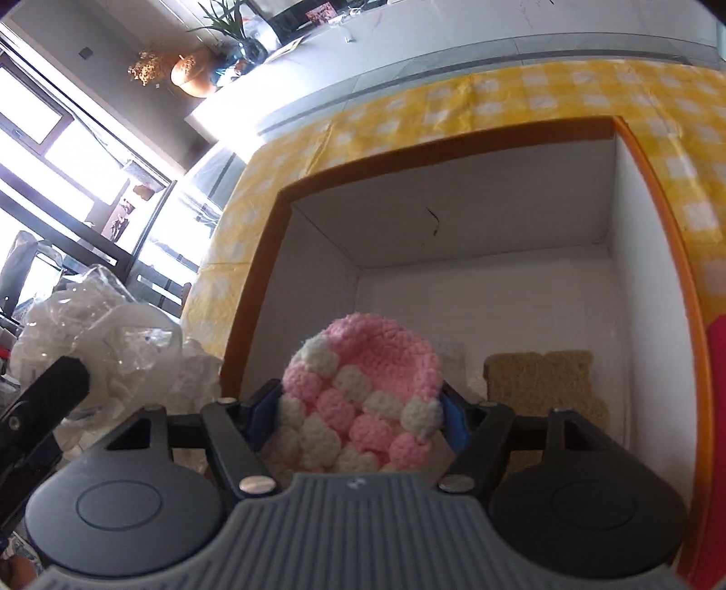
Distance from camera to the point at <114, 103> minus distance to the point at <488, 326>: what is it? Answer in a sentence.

The gap is 123.2 cm.

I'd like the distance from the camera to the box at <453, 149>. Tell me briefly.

15.9 cm or so.

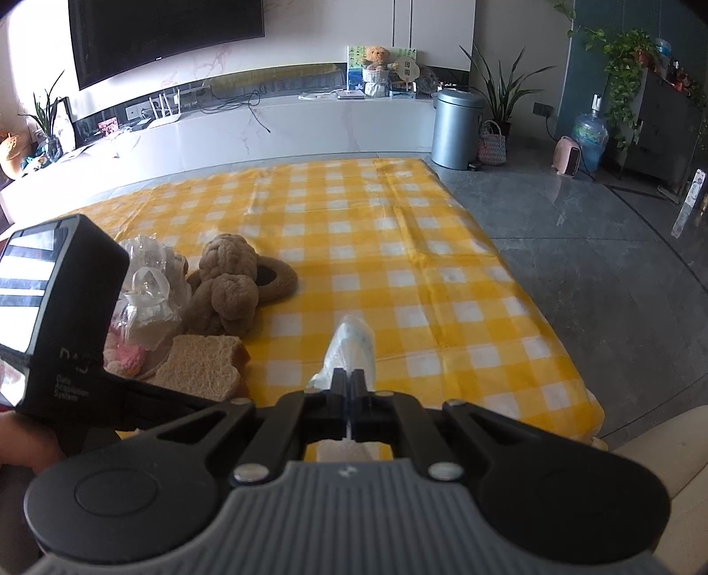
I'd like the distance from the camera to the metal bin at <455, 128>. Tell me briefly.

134.7 cm or so.

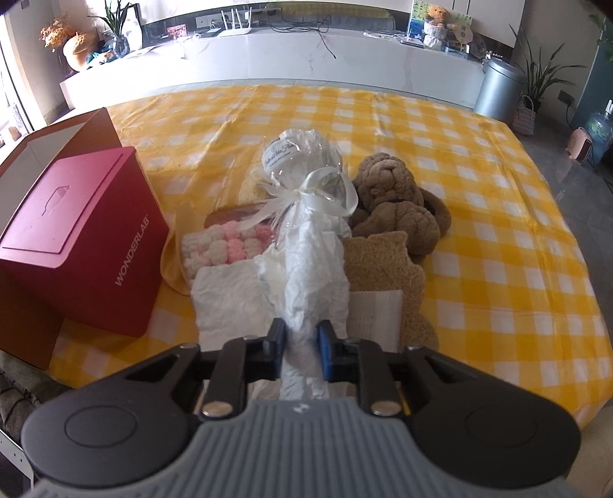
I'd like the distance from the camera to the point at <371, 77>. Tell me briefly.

130.7 cm or so.

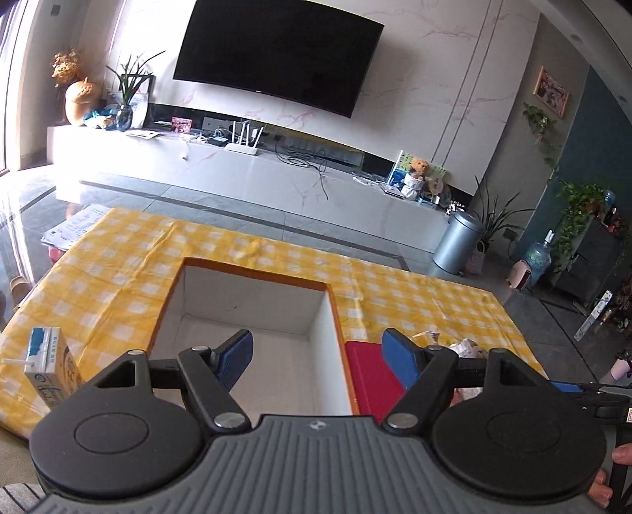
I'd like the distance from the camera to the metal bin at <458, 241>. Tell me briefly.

174.9 cm or so.

